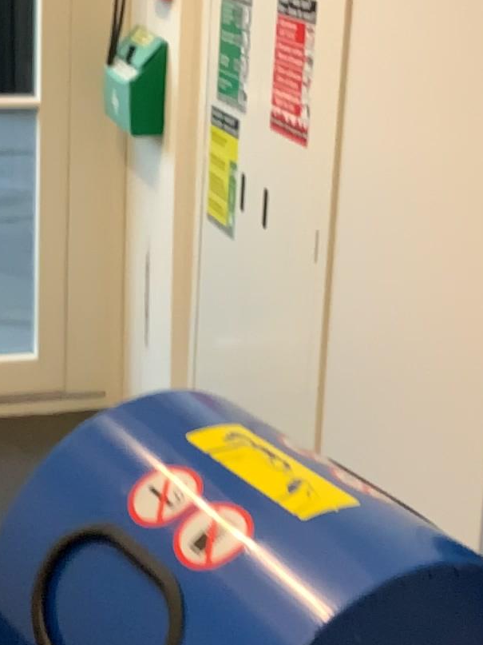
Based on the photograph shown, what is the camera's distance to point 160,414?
1227mm

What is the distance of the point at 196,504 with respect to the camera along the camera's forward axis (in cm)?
110

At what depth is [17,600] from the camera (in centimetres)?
118

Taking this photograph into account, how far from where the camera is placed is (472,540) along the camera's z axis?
6.70 ft

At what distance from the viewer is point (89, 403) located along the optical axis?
383 cm

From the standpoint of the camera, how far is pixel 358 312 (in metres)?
2.37

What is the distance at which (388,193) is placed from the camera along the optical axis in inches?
87.4

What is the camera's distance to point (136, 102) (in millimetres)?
3354

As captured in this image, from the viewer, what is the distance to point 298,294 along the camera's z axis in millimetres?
2620
